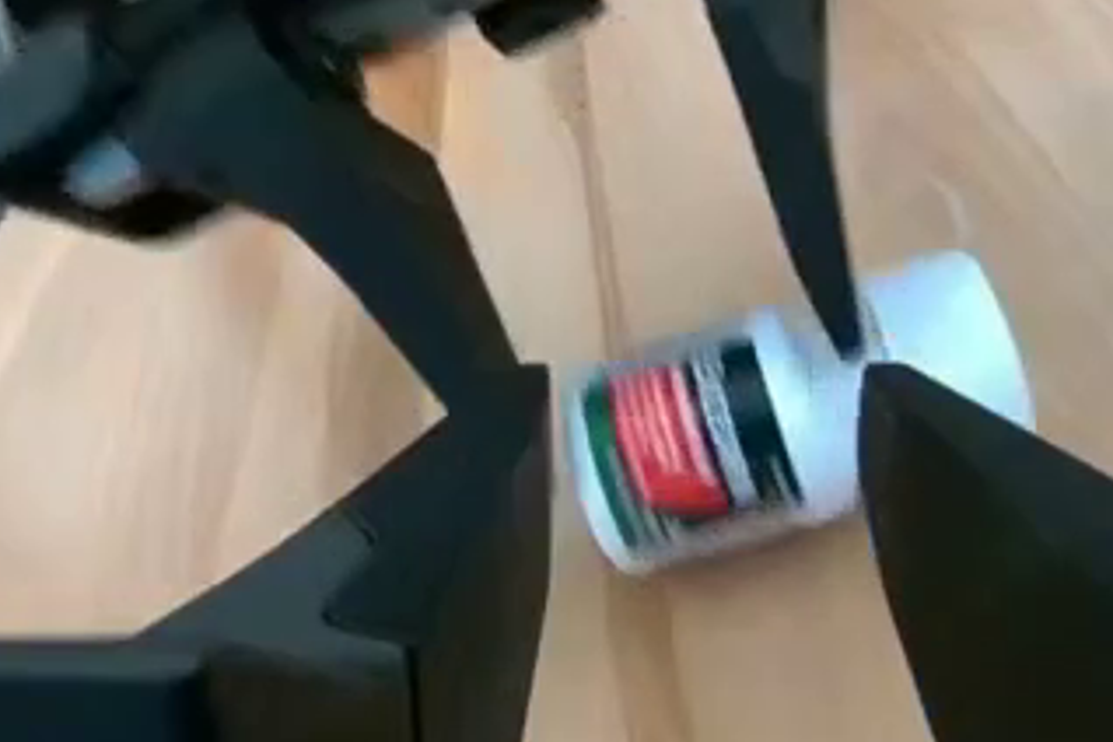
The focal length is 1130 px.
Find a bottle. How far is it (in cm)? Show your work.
Pixel: (733, 428)
Opposite edges: (580, 487), (1011, 343)
Apparent size = sqrt((1011 - 580)^2 + (487 - 343)^2) = 454 px
Actual size ≈ 7.0 cm
Depth = focal length * actual size / apparent size = 1130 * 7.0 / 454 = 17.4 cm
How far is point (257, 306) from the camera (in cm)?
30.2
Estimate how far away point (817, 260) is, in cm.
15.9
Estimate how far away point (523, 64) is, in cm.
35.6
